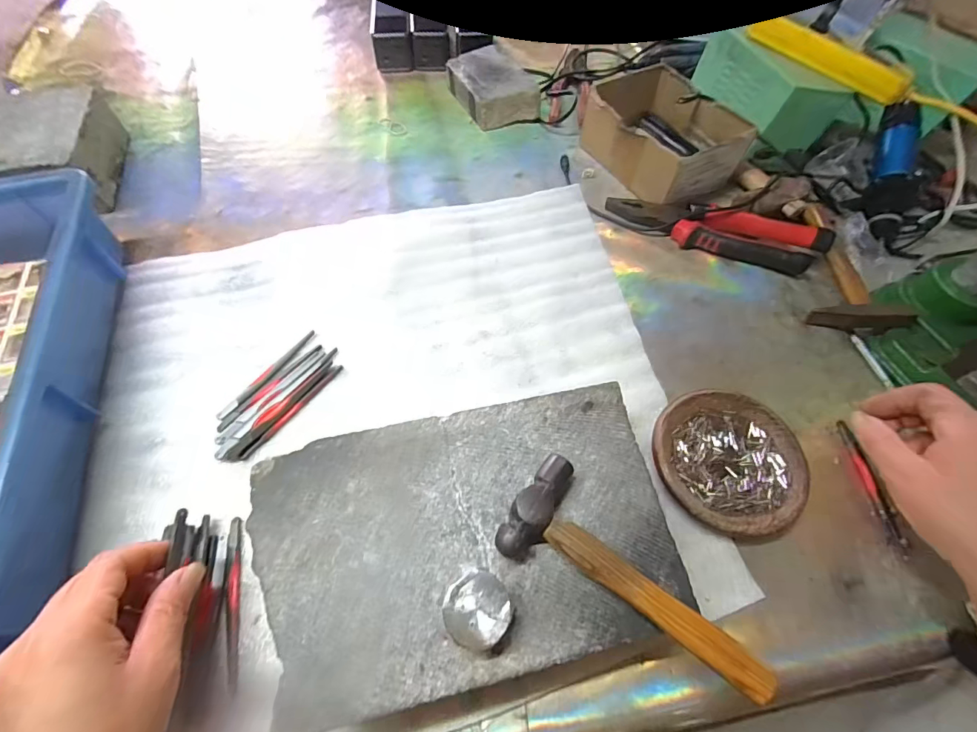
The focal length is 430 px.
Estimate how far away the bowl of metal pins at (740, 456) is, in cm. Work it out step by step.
Edges: (655, 464), (808, 465)
True size across the view ≈ 11.9 cm
Size in the image = √((808 - 655)² + (465 - 464)²) = 153 px
Distance = focal length × true size / size in the image = 430 × 11.9 / 153 = 33.4 cm
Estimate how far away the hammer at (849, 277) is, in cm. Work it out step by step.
Edges: (805, 207), (912, 324)
True size across the view ≈ 16.6 cm
Size in the image = √((912 - 805)² + (324 - 207)²) = 159 px
Distance = focal length × true size / size in the image = 430 × 16.6 / 159 = 44.9 cm
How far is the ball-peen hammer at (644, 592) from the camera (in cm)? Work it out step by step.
Edges: (537, 471), (763, 706)
True size across the view ≈ 17.9 cm
Size in the image = √((763 - 537)² + (706 - 471)²) = 326 px
Distance = focal length × true size / size in the image = 430 × 17.9 / 326 = 23.6 cm
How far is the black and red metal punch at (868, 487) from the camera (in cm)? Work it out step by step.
Edges: (839, 421), (907, 556)
True size across the view ≈ 11.7 cm
Size in the image = √((907 - 839)² + (556 - 421)²) = 151 px
Distance = focal length × true size / size in the image = 430 × 11.7 / 151 = 33.3 cm
